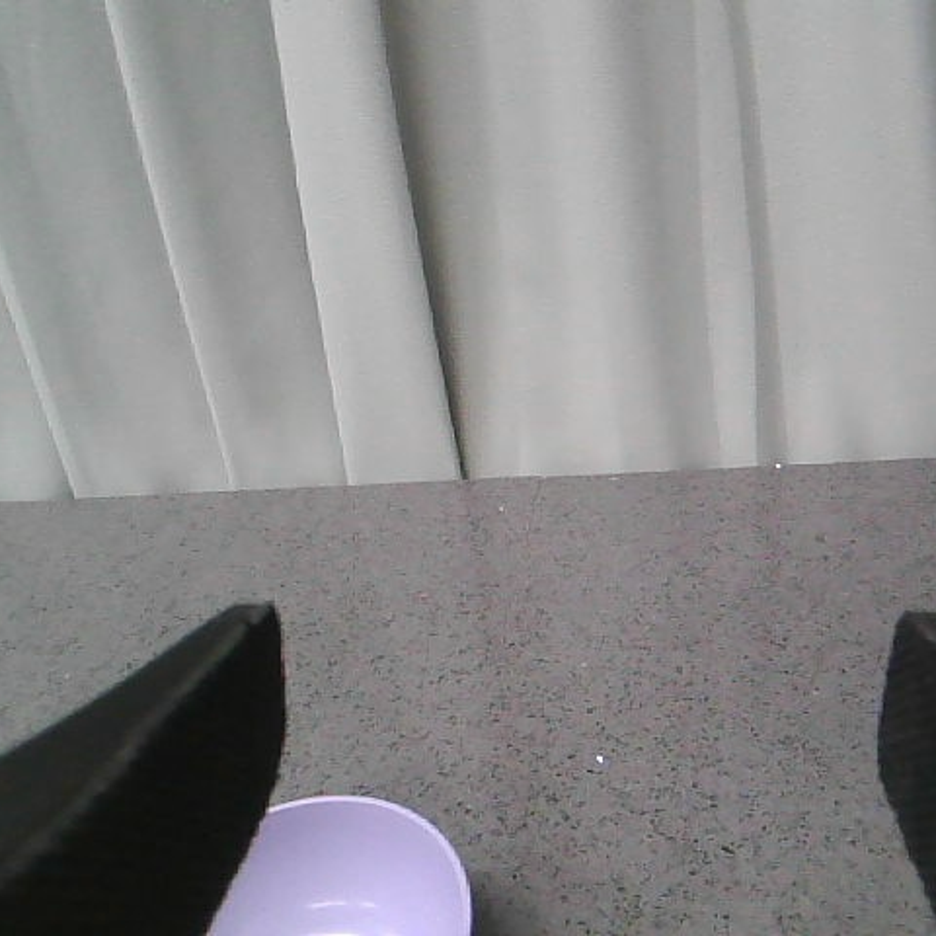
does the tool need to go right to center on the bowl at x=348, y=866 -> No.
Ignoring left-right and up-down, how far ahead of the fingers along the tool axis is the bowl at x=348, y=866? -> 8.2 in.
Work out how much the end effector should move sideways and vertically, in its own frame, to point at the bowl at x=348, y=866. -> Left: 3.8 in, then down: 9.3 in.
